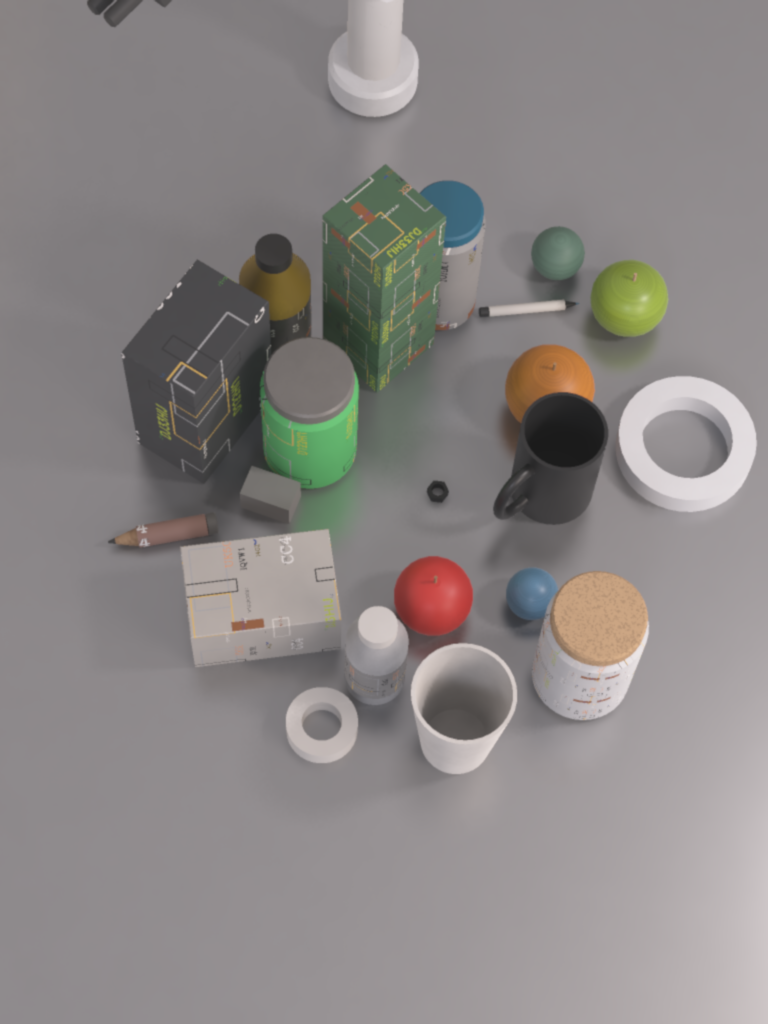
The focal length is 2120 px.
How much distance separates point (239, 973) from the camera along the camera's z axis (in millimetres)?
1611

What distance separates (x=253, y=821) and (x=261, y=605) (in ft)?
0.555

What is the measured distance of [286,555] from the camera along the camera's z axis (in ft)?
5.507

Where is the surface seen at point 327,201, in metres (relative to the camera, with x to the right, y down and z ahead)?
(-0.050, -0.277, 1.893)

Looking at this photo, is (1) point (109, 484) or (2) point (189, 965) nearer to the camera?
(2) point (189, 965)

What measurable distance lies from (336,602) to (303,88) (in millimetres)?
538

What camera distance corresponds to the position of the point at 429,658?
1597 millimetres

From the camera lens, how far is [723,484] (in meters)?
1.763

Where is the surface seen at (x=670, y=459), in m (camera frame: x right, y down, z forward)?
(0.243, -0.045, 1.797)

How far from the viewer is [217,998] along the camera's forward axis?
160.3 centimetres

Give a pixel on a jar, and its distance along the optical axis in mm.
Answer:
[309,412], 1658 mm

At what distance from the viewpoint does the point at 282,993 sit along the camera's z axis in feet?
5.269

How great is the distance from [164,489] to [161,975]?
406 millimetres

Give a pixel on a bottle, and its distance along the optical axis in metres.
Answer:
(375,656), 1.618 metres

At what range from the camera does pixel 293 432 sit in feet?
5.508

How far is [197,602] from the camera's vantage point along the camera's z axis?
5.447 ft

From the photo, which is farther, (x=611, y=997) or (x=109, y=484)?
(x=109, y=484)

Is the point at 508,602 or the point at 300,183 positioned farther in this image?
the point at 300,183

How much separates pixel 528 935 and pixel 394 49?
2.565 ft
